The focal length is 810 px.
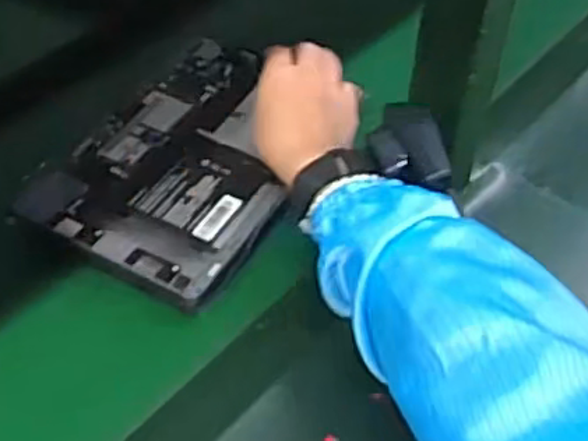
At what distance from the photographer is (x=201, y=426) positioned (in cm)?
48.6

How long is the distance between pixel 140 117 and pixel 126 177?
0.067 metres

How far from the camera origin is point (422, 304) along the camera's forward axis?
39.3 cm

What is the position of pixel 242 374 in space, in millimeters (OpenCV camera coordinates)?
(-32, 96, 509)

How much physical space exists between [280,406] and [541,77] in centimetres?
41.0

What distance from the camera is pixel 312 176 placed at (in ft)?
1.637

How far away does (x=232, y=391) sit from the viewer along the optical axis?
1.648ft

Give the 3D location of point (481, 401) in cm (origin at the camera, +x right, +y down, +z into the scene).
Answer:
(7.9, 7.6, 34.3)

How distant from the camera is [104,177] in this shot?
1.971 ft

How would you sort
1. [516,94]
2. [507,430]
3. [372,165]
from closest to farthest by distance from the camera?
1. [507,430]
2. [372,165]
3. [516,94]

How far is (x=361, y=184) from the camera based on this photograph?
47.2 cm

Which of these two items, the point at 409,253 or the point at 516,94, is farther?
the point at 516,94

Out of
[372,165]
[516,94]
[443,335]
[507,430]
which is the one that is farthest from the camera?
[516,94]

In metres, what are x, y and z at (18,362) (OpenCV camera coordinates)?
(-0.179, 0.092, 0.530)

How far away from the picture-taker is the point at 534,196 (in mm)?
636

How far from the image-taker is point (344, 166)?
496 mm

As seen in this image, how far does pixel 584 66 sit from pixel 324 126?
32.0cm

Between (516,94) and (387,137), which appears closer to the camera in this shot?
(387,137)

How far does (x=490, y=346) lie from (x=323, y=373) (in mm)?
171

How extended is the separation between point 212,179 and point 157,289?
0.104m

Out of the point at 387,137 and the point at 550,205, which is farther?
the point at 550,205

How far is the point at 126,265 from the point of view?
0.542 m

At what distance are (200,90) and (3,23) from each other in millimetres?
445
